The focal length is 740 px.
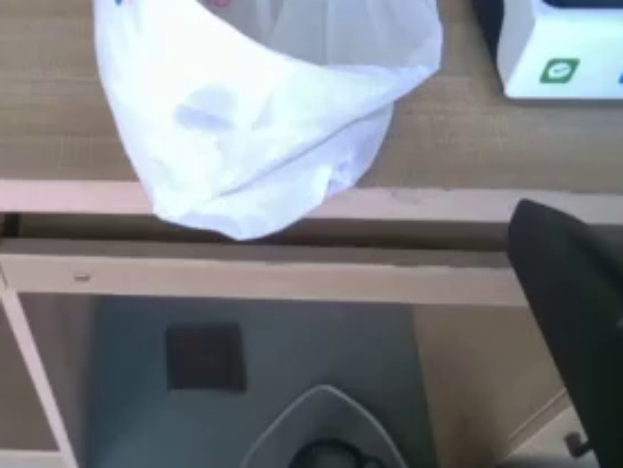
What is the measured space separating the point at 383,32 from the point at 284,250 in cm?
15.3

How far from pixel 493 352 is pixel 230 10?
1.866 feet

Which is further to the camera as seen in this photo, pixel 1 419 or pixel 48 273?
pixel 1 419

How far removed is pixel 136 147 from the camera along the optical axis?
0.334 m

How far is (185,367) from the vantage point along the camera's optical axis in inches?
42.22

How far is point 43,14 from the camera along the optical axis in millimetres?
457

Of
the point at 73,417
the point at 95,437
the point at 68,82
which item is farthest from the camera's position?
the point at 95,437

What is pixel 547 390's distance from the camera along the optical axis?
0.781 metres

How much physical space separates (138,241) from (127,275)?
2.6cm

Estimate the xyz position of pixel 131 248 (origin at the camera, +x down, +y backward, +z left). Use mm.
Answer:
(10, -488, 121)

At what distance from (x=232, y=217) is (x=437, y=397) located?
2.570 feet

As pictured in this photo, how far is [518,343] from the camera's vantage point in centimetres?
84.7

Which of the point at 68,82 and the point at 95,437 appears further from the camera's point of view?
the point at 95,437

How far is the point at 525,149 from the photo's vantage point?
454 mm

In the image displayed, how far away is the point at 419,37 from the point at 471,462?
658mm

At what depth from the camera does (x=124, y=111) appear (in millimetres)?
328

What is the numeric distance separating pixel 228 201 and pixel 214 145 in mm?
36

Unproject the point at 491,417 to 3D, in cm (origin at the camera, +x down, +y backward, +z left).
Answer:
(21.1, -90.1, -19.7)

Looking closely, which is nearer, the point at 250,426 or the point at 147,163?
the point at 147,163

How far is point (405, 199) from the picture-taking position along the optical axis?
0.428 metres

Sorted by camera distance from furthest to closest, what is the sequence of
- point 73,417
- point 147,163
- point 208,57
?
1. point 73,417
2. point 147,163
3. point 208,57

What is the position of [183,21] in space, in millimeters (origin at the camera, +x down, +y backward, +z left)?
(-84, -294, 51)

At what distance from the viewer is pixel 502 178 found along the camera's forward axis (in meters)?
0.438
